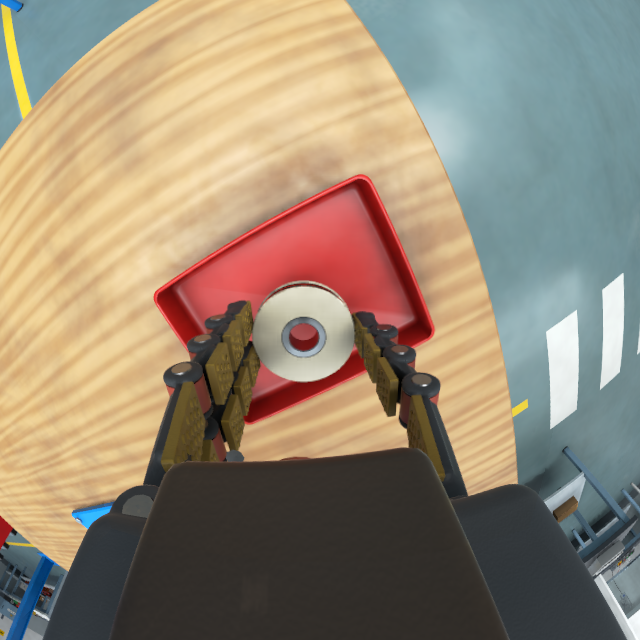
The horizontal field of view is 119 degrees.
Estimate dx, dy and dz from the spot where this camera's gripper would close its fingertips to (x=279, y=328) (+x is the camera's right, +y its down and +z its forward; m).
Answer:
(-0.014, -0.009, 0.005)

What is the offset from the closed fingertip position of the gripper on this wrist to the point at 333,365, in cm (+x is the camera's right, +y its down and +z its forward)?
(1.7, 1.4, 1.6)

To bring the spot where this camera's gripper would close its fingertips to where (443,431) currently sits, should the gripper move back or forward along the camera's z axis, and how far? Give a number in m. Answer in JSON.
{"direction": "back", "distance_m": 0.080}

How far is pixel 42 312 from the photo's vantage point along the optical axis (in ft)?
0.737

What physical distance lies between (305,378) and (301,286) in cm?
5.7

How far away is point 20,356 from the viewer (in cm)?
23.8

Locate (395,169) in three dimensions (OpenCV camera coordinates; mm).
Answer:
(57, -114, 209)

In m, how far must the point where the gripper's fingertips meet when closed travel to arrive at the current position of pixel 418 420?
0.090

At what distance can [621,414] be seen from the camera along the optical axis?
1.650 m

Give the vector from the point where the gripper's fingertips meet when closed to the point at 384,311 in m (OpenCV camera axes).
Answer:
(0.061, -0.020, 0.077)

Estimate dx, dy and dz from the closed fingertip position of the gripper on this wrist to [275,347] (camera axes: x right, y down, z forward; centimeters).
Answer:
(-1.7, 0.3, 0.9)

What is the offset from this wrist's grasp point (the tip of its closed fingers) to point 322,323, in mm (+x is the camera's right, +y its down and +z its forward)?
(10, -11, 6)

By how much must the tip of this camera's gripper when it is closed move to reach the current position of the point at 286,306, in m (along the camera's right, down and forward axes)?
(-0.010, -0.021, 0.001)

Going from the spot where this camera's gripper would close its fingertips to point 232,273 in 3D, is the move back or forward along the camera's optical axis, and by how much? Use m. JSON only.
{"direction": "forward", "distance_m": 0.057}

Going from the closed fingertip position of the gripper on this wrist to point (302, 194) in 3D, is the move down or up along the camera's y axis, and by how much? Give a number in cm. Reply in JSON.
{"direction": "up", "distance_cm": 10.5}

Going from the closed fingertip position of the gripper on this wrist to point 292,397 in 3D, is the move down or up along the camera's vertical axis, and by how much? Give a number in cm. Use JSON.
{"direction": "down", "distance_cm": 4.9}

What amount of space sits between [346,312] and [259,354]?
5.6 centimetres

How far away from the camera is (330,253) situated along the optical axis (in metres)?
0.226

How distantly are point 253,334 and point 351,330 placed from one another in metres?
0.056

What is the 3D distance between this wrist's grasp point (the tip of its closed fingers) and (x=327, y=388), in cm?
7.5
